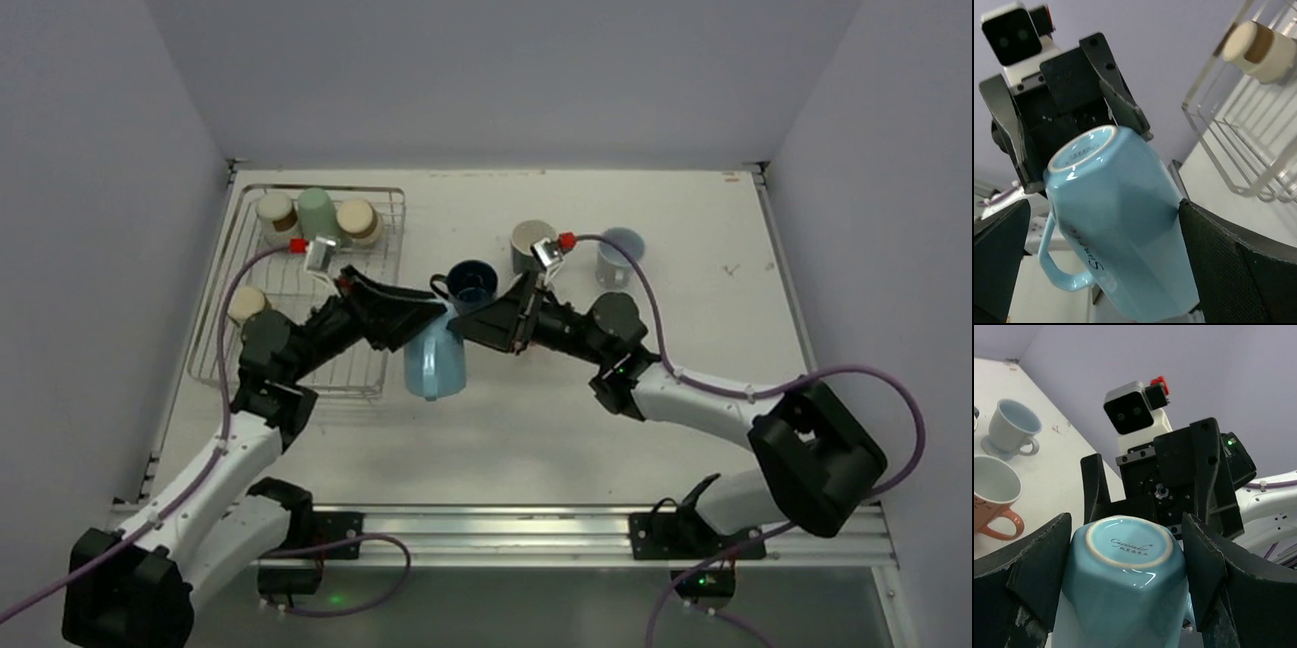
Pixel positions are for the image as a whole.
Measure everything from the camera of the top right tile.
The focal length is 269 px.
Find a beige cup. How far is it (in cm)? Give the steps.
Pixel: (1259, 42)
Opposite edges: (1228, 39), (1291, 67)
Size in pixels = √((1291 − 1228)² + (67 − 39)²) = 69 px
Physical size ≈ 10.5 cm
Depth = focal length × physical size ÷ size in pixels = 269 × 10.5 ÷ 69 = 40.9 cm
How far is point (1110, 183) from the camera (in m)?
0.131
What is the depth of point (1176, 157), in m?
0.736
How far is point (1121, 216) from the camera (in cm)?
13.3
